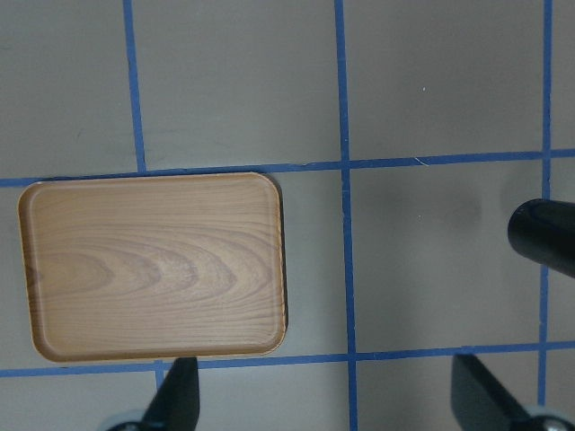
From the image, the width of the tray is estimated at 223 mm.
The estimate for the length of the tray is 313 mm.
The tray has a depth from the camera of 510 mm.
